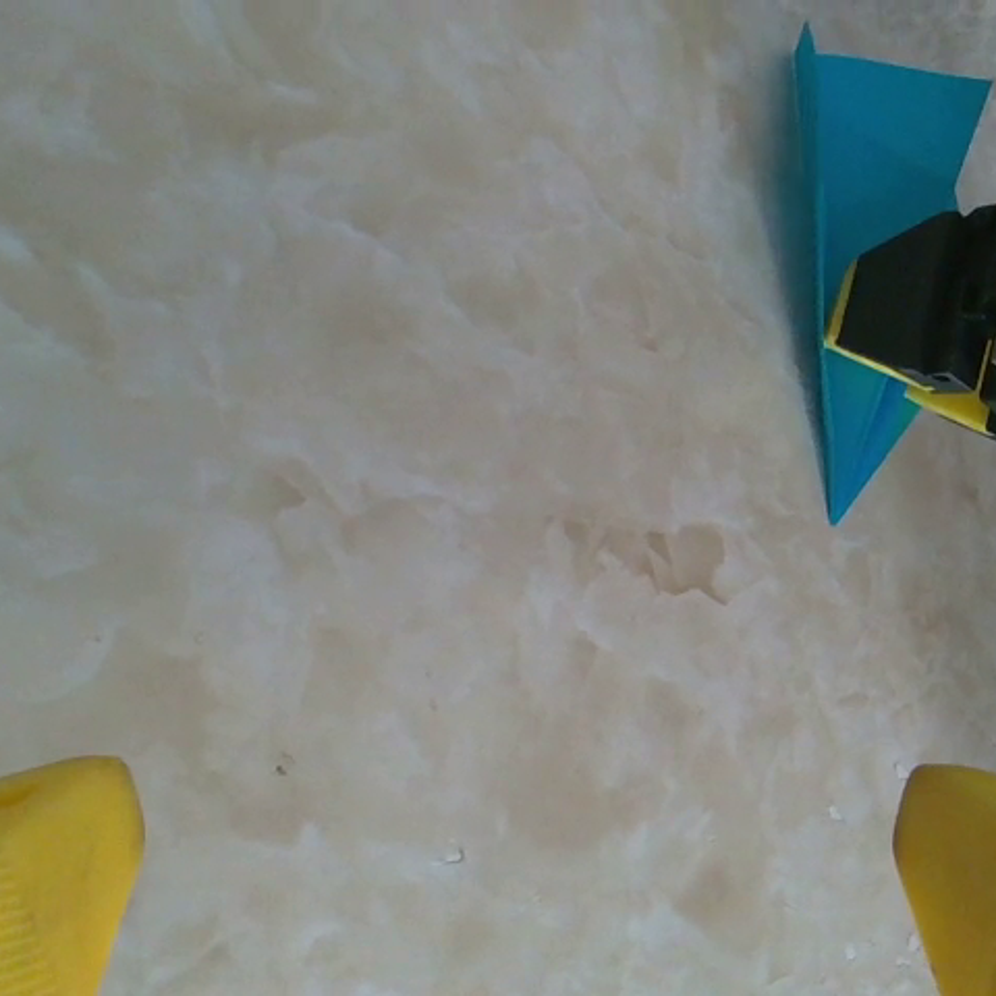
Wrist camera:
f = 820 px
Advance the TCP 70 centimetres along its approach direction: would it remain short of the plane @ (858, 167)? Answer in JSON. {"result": false}
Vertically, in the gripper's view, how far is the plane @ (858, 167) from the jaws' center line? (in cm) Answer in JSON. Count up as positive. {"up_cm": 5.0}
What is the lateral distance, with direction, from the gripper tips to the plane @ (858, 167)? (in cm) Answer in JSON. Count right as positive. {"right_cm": 14.1}
